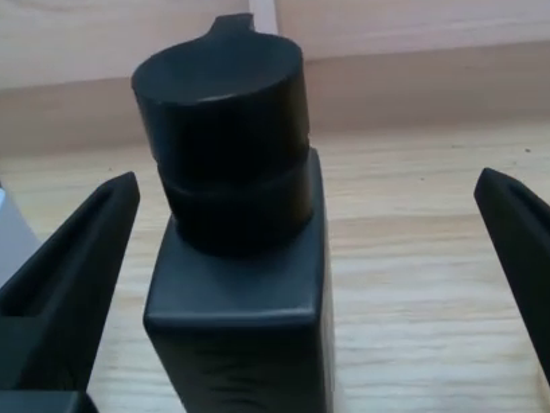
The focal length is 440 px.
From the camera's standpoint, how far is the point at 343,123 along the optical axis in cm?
32.2

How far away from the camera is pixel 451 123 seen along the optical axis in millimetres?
304

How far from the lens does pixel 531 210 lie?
102 millimetres

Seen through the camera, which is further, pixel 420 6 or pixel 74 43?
pixel 74 43

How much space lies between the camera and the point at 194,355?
8.6cm

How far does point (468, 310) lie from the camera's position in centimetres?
19.4

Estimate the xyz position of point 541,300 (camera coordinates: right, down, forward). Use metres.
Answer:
(0.056, 0.020, 0.092)

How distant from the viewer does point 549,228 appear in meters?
0.096

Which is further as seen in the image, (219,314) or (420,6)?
(420,6)

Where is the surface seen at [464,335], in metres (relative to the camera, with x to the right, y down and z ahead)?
(0.080, 0.055, 0.185)

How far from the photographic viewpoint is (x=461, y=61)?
0.365 metres

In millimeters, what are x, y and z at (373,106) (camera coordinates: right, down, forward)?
(75, -75, 332)

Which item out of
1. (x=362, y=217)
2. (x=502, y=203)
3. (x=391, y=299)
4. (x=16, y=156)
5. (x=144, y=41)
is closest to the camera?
(x=502, y=203)

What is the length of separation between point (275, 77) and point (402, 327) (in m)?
0.153

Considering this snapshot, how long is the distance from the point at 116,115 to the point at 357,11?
8.76 inches

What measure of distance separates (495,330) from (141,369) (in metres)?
0.152

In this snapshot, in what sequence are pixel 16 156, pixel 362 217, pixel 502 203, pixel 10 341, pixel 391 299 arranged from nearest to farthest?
pixel 10 341, pixel 502 203, pixel 391 299, pixel 362 217, pixel 16 156

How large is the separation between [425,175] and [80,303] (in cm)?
22.6

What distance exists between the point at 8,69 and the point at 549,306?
1.634 feet

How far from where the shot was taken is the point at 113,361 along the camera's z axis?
19.5 centimetres

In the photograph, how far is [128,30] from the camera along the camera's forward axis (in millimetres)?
403

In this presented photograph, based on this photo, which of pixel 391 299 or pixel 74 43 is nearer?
pixel 391 299

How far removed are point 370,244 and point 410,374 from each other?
0.239 feet
